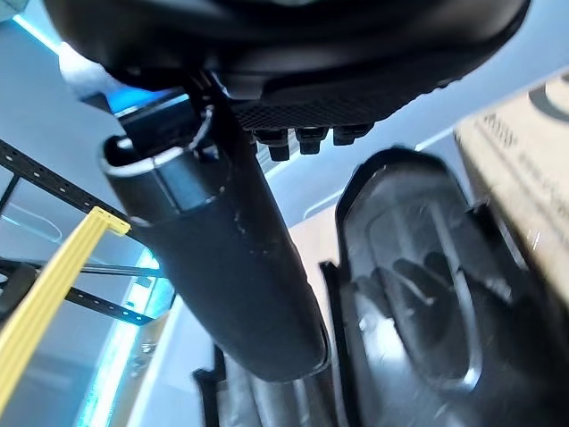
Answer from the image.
> Ranking the point at column 254, row 373 and the point at column 390, row 20 by distance from the camera, which comes out farther?
the point at column 254, row 373
> Work out how far the point at column 504, row 50 is from the camera's viewpoint. I need it in millimeters.
292 mm
> Looking at this photo, what's the depth of the point at column 55, row 185 (millimeters)?
767 mm
